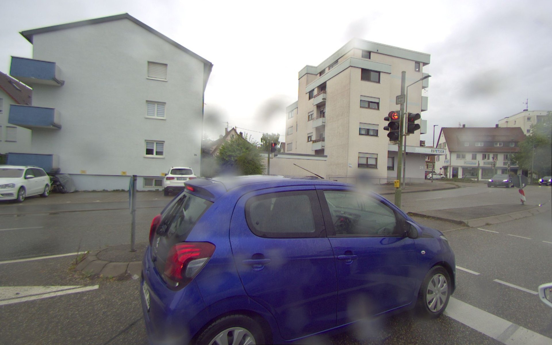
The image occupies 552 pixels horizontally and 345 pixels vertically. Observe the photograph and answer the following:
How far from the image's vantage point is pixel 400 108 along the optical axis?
26.2 ft

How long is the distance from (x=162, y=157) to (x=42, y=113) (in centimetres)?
698

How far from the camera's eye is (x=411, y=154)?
1348 inches

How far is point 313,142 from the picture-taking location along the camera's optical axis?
3543 centimetres

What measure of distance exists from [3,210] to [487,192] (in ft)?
67.6

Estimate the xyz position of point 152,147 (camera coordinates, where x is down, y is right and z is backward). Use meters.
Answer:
(-1.86, -8.84, -19.85)

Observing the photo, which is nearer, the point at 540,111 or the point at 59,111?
the point at 59,111

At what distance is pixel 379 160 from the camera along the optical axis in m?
30.6

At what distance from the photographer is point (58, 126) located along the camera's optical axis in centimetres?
1779

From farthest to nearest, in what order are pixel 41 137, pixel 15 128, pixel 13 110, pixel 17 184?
1. pixel 15 128
2. pixel 41 137
3. pixel 13 110
4. pixel 17 184

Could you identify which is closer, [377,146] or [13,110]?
[13,110]

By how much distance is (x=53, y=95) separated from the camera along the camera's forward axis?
697 inches

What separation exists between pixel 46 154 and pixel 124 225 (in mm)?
5999

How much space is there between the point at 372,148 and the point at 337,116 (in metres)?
5.04

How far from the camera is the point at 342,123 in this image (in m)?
30.0

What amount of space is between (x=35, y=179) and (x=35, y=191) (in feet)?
1.80

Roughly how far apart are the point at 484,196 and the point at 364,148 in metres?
16.9

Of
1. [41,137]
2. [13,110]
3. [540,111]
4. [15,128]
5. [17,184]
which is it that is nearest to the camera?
[17,184]

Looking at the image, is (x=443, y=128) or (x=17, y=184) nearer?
(x=17, y=184)

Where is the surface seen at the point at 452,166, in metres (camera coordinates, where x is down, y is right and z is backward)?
(-1.89, 41.80, -68.06)

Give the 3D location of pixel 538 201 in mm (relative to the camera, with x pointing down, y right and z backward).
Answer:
(1338, 13201, -14329)

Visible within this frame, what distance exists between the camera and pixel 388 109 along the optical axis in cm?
777

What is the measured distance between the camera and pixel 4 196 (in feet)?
35.5
